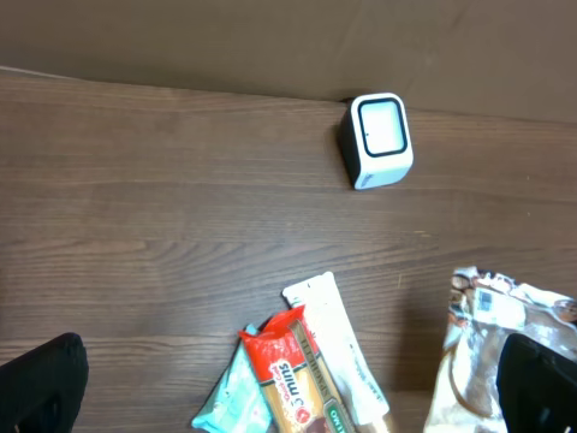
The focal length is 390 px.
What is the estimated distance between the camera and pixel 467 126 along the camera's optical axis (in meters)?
0.716

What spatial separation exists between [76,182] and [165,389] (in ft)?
0.987

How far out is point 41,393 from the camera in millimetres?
74

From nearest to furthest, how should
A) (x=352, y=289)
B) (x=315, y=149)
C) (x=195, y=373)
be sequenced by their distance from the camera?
(x=195, y=373) → (x=352, y=289) → (x=315, y=149)

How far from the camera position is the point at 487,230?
2.113 ft

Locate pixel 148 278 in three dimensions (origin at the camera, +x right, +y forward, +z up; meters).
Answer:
(-0.183, 0.509, -0.081)

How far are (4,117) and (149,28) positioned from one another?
0.245 m

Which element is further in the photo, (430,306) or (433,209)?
(433,209)

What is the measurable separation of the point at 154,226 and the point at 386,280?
0.341 m

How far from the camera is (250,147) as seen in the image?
1.999 feet

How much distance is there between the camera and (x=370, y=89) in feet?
2.141

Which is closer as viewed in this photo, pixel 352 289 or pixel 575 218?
pixel 352 289

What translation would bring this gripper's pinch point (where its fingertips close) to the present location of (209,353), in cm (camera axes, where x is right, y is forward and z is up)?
(-9.9, 39.7, -13.9)

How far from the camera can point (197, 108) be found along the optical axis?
0.615 meters

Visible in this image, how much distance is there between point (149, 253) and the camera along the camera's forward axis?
52.1cm

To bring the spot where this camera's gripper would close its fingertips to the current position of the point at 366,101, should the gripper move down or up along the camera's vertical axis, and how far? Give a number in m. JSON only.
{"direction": "up", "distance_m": 0.201}

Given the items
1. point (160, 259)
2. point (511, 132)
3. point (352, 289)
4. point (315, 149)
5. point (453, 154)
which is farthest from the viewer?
point (511, 132)

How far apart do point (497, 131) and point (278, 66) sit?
0.432 meters

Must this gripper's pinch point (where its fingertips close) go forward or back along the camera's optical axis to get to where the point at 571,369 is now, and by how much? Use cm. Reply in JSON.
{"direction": "back", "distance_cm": 2.0}

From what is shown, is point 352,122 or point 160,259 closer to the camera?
point 160,259

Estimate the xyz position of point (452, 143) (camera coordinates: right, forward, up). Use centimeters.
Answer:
(29.2, 69.5, 13.0)

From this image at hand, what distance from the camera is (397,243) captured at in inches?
23.68

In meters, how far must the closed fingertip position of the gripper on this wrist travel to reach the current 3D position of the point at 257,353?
0.387

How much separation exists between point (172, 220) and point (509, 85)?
1.935 ft

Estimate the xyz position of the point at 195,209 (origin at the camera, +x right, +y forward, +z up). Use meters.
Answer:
(-0.132, 0.555, 0.009)

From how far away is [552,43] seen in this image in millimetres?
566

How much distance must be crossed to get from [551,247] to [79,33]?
80.1 cm
